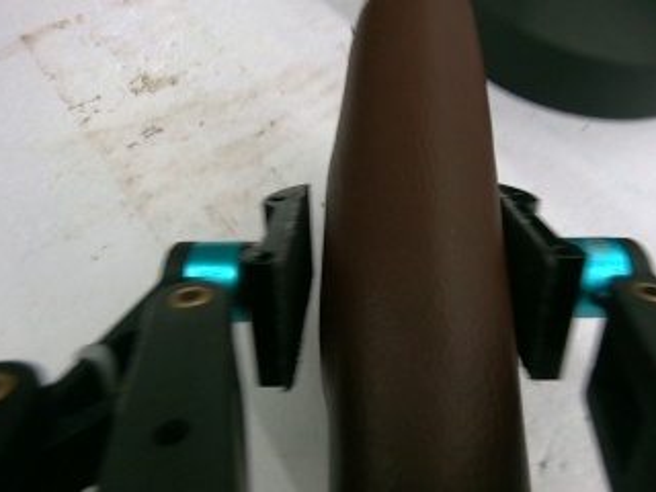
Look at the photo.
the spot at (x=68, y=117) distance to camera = 8 in.
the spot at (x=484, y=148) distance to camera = 3 in.
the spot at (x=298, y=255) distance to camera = 4 in.
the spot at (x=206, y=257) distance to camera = 3 in.
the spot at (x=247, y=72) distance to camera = 8 in.
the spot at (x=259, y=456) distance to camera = 5 in.
